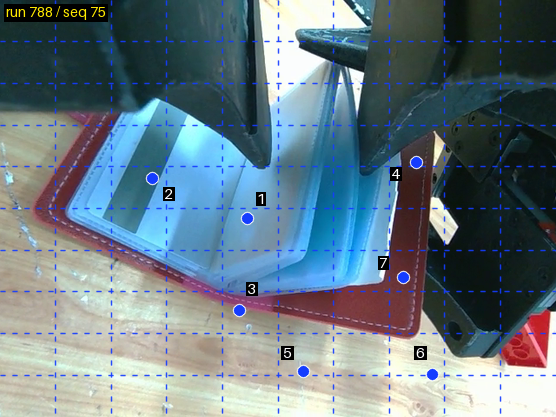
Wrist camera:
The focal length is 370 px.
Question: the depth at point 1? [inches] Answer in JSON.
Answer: {"value_in": 5.9}

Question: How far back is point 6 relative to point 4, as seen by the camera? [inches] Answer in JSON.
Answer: {"value_in": 3.7}

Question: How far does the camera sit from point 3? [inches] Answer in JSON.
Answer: {"value_in": 6.6}

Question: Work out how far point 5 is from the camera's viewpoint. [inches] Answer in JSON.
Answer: {"value_in": 7.2}

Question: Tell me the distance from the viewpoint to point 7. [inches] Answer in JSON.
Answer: {"value_in": 5.7}

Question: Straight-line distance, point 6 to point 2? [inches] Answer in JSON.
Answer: {"value_in": 9.0}

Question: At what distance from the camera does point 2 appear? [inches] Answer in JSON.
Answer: {"value_in": 5.7}

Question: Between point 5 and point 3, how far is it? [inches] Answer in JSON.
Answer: {"value_in": 1.9}

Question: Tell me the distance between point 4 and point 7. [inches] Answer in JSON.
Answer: {"value_in": 2.0}

